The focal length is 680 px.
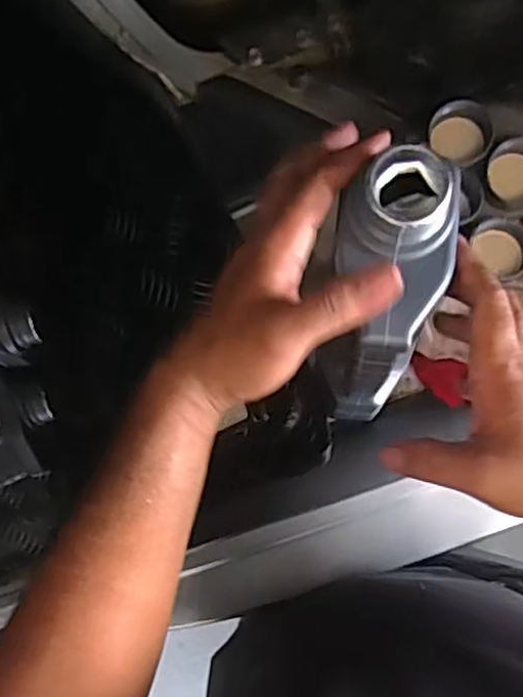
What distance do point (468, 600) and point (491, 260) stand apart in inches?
11.24

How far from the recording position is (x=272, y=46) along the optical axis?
24.98 inches

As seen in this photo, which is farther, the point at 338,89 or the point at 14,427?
the point at 14,427

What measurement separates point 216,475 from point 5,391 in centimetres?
26.1

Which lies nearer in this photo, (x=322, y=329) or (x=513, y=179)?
(x=322, y=329)

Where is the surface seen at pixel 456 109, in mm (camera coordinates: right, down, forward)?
(151, -177, 588)

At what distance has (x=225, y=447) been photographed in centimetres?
56.1

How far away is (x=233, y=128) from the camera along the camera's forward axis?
613 mm

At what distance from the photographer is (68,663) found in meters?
0.330

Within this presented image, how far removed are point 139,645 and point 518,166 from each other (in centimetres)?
47.9

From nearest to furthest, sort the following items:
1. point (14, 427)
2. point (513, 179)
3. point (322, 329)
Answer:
point (322, 329), point (513, 179), point (14, 427)

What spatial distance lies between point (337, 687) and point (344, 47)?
51.5cm

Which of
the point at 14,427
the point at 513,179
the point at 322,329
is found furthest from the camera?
the point at 14,427

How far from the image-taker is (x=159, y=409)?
0.358 meters

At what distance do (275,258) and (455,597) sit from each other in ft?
0.715

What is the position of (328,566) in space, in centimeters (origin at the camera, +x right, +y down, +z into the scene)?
(5.8, 19.2, 57.4)

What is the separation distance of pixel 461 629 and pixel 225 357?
187 mm

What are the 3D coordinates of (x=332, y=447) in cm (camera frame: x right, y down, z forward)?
(5.4, 7.9, 52.5)

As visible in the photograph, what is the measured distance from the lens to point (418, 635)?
335mm

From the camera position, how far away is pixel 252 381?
35.4 cm

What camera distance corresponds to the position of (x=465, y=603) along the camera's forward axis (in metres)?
0.377

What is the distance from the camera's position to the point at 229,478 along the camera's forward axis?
550mm
